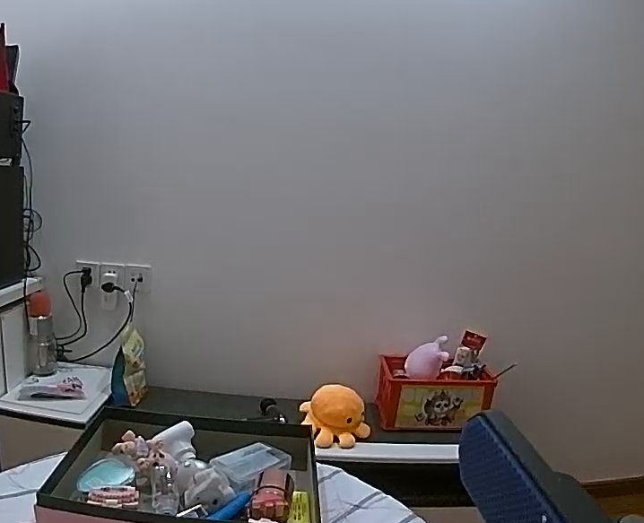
In this picture, how far from the camera is the red crate at (436, 405)? Tell me briefly.
The distance between the lens and the red crate at (436, 405) is 5.0 feet.
In this picture, how far from the camera is the orange plush at (333, 412)? Tell me briefly.
The distance between the lens and the orange plush at (333, 412) is 4.7 feet.
In this picture, how far from the camera is point (198, 97)? Tell me briefly.
The distance between the lens and point (198, 97) is 5.2 feet.
In this picture, how far from the camera is point (82, 224)? Tell me briefly.
The distance between the lens and point (82, 224) is 5.3 feet.
